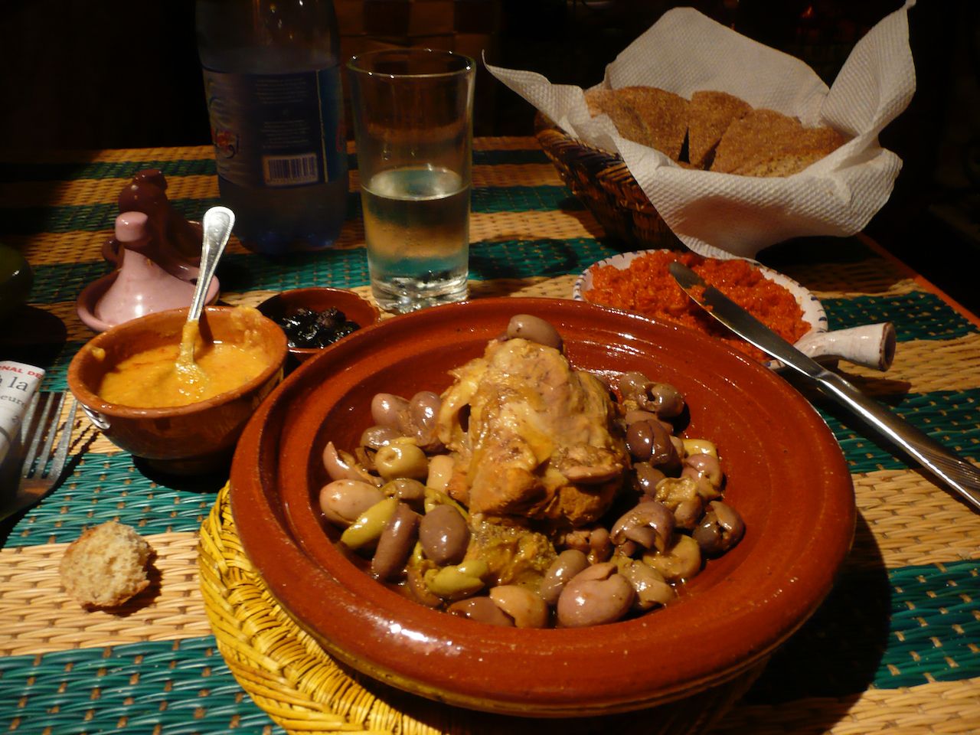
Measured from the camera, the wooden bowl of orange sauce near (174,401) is 18in away.
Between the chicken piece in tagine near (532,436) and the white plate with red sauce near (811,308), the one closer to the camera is the chicken piece in tagine.
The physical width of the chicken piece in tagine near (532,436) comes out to 3in.
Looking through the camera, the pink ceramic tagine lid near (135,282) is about 22in away.
